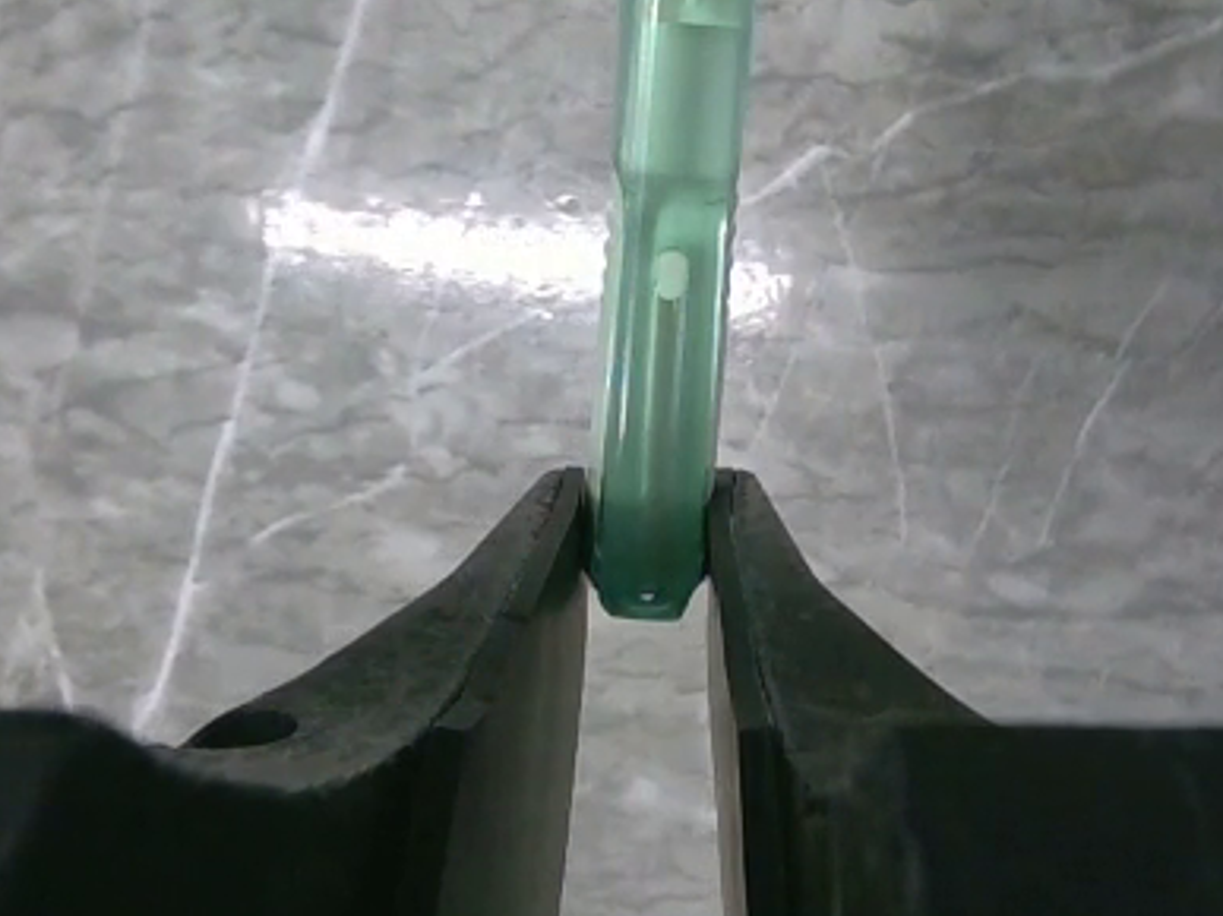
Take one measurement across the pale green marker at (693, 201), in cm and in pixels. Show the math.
Physical size ≈ 1.2 cm
Endpoints: (618, 195), (735, 205)
Apparent size = sqrt((735 - 618)^2 + (205 - 195)^2) = 117 px
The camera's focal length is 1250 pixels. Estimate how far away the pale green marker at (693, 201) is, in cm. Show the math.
Distance = focal length * physical size / apparent size = 1250 * 1.2 / 117 = 12.8 cm
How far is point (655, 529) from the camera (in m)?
0.124
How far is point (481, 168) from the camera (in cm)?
21.9
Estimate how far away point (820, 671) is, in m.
0.086
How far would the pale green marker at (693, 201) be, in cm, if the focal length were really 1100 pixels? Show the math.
Distance = focal length * physical size / apparent size = 1100 * 1.2 / 117 = 11.3 cm
